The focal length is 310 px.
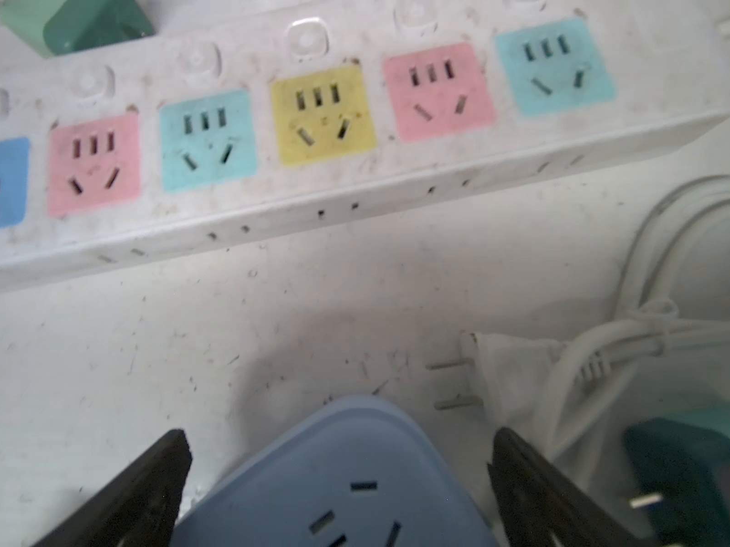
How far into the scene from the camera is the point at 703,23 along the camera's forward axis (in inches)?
4.69

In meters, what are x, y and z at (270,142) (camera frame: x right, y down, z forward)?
(-0.034, -0.044, 0.106)

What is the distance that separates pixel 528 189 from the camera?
0.14 metres

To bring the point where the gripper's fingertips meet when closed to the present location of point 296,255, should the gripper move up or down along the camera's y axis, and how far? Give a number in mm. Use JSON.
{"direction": "up", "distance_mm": 56}

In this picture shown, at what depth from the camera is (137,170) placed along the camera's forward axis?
10.3cm

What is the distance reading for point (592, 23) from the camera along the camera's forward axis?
0.387 feet

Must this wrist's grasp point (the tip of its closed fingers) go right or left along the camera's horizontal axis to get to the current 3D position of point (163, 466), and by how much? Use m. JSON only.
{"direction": "left", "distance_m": 0.045}

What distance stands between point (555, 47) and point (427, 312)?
10.2 centimetres

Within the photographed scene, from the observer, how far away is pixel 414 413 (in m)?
0.12

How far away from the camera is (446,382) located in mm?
121

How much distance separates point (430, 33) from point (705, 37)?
9.6 centimetres

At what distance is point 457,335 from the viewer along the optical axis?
125 mm

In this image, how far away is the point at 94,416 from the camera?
0.375 ft

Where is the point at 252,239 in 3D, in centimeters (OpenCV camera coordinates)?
(-4.7, -1.3, 12.5)

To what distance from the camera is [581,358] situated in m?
0.12

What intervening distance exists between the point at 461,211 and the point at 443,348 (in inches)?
2.15

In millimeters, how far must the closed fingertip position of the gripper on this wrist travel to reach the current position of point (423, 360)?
45

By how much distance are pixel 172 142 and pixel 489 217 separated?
0.13 meters

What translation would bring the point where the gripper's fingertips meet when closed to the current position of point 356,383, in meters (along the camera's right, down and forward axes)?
(0.005, -0.009, 0.025)

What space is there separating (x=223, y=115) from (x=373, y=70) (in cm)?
5.7

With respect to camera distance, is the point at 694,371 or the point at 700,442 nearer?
the point at 700,442

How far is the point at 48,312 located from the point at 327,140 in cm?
13.7

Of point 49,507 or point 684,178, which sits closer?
point 49,507

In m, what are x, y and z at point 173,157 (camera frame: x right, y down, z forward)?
(-0.069, -0.039, 0.104)
